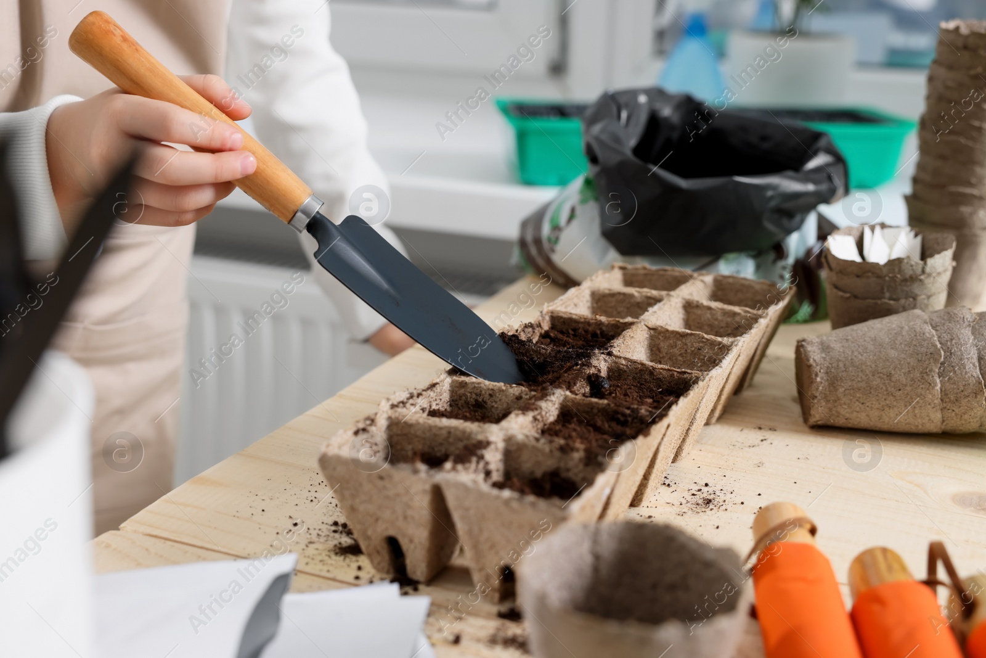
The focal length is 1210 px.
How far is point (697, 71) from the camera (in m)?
1.239
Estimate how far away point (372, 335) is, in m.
0.938
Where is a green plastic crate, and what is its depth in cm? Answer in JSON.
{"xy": [567, 157], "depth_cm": 114.6}
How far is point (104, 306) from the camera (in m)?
0.845
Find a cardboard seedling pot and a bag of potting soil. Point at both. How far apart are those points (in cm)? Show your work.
Cardboard seedling pot: at (552, 423), depth ≈ 57.2 cm
Bag of potting soil: at (684, 192), depth ≈ 80.2 cm
Difference across the image ≈ 16.8 cm
Depth difference = 80.2 - 57.2 = 23.0 cm
Total distance = sqrt(difference across the image^2 + depth difference^2) = sqrt(16.8^2 + 23.0^2) = 28.5 cm
